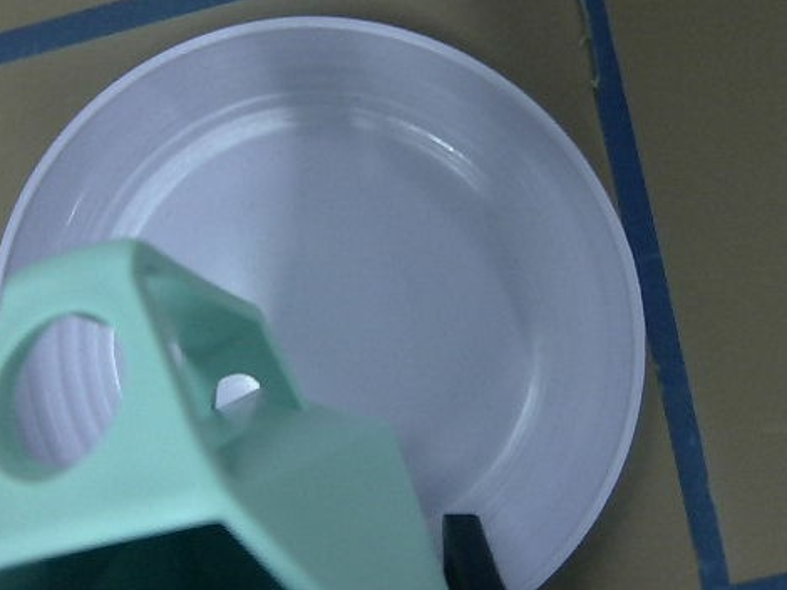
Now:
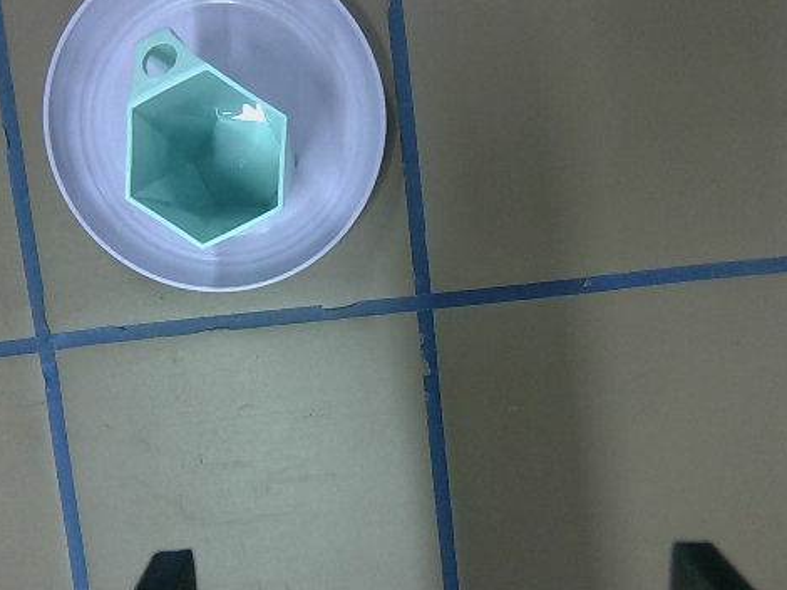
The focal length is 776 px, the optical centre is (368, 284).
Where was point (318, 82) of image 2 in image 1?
[493, 244]
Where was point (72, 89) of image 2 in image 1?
hidden
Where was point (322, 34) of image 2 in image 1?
[493, 156]
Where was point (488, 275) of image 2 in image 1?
out of view
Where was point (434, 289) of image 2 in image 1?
[741, 578]
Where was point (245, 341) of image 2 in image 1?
out of view
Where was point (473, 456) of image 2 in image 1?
out of view
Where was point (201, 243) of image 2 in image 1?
out of view
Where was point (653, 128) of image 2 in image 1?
out of view
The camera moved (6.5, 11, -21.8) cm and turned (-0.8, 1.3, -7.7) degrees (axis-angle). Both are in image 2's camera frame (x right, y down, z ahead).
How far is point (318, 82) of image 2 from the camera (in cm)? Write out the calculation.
In image 1: (493, 244)
Lens distortion: small
Corrected for the turn = (493, 244) rotated by (0.8, -1.3, 7.7) degrees = (480, 249)
Parallax in y = 249 - 82 = 167 px
Pixels from centre = 249 - 284 = -35 px
Depth = (focal length * move down - pixels from centre * move ahead) / parallax = (776 * 11 - (-35) * (-21.8)) / 167 = (8536 - 763) / 167 = 7773 / 167 = 46.5 cm
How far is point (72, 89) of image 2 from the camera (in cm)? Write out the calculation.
In image 1: hidden, so can't triangulate
Estimated depth: about 46.3 cm
